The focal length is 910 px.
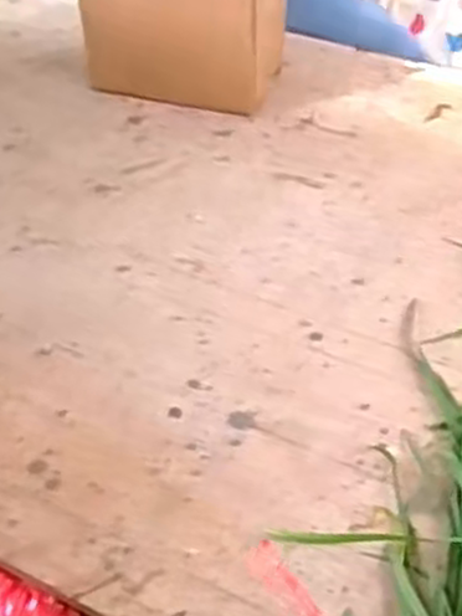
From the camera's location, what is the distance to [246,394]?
760 millimetres

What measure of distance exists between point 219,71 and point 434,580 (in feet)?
2.295

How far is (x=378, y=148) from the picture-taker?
1064mm

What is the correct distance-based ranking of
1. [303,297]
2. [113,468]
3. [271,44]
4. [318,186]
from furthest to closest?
[271,44] > [318,186] > [303,297] > [113,468]

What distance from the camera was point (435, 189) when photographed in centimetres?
99.6

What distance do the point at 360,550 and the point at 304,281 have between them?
0.319 meters

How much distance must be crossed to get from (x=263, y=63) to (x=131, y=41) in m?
0.163

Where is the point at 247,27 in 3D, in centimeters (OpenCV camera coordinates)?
(2.0, -31.2, 106.6)

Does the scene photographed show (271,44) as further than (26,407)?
Yes

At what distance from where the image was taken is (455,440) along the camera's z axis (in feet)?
2.310

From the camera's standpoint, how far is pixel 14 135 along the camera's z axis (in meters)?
1.106

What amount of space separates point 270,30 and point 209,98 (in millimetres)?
108

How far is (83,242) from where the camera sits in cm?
96.1

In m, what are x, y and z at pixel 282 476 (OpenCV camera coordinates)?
(0.039, 0.128, 0.685)

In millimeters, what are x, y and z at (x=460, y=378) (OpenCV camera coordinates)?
(195, 60, 768)

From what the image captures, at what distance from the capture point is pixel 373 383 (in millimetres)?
767

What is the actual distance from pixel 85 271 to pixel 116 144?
250 mm

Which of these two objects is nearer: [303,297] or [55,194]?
[303,297]

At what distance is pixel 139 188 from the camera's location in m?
1.043

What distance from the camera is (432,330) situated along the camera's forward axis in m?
0.821

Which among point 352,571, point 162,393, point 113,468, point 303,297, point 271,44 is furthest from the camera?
point 271,44

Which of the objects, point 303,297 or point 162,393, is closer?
point 162,393

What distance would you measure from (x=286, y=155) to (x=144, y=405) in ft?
1.389
